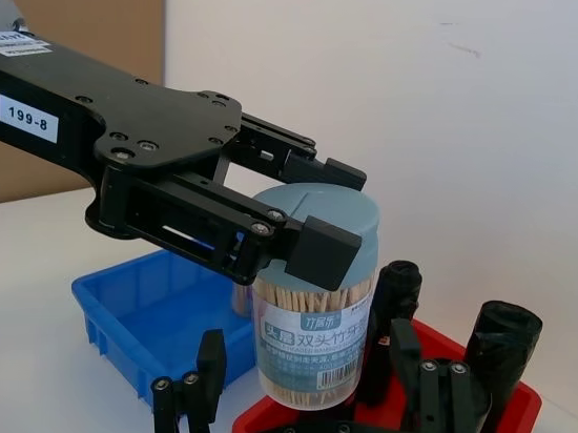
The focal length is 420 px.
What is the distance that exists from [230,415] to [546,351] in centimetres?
35.5

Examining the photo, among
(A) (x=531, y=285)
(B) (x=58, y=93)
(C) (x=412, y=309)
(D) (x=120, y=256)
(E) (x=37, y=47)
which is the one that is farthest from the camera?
(D) (x=120, y=256)

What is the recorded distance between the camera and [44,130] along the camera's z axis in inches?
5.21

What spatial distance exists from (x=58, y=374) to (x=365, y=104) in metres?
0.467

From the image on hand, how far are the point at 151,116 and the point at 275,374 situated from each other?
107 mm

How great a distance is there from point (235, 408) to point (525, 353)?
0.268 meters

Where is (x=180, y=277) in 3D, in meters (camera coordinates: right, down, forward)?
(-0.140, 0.079, 0.539)

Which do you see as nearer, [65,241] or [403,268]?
[403,268]

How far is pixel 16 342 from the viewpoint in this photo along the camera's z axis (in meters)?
0.450

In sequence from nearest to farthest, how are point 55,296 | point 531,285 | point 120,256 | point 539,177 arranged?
1. point 539,177
2. point 531,285
3. point 55,296
4. point 120,256

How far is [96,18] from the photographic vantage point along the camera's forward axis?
0.692 metres

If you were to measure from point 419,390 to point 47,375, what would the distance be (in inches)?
16.34

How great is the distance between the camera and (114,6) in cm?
70.3

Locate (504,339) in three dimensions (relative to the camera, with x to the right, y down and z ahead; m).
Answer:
(0.166, 0.095, 0.314)

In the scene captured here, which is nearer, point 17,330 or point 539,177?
point 539,177

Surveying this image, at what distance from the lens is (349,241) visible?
0.404 feet

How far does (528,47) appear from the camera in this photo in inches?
15.60

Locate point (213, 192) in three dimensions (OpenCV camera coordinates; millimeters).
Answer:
(-21, -7, 119)

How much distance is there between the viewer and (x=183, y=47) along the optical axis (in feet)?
2.516

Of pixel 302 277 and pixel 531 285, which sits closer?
pixel 302 277

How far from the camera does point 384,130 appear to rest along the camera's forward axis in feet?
1.744

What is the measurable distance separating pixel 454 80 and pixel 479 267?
0.221 metres

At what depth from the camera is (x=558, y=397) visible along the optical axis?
0.465m
